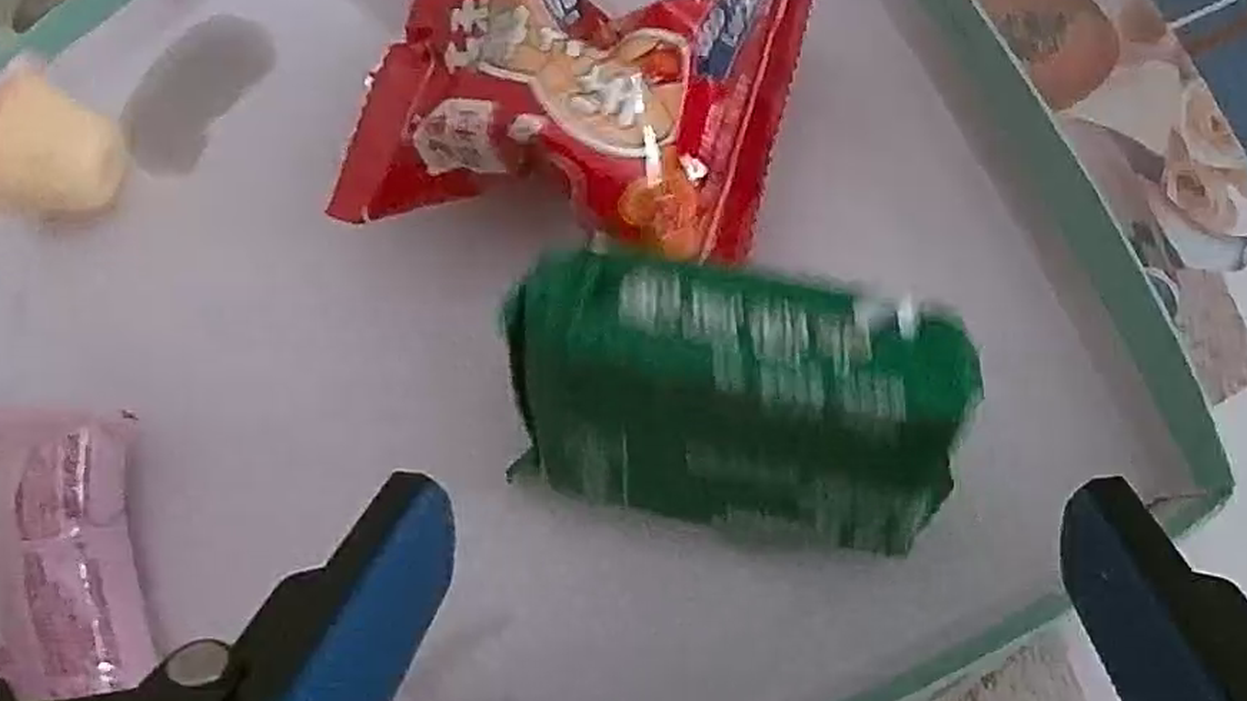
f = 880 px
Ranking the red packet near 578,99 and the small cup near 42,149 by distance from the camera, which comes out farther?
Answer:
The small cup is farther.
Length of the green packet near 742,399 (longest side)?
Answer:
Probably 0.074 meters.
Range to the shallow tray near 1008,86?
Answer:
Around 0.166 meters.
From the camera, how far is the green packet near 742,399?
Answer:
The depth is 0.135 meters.
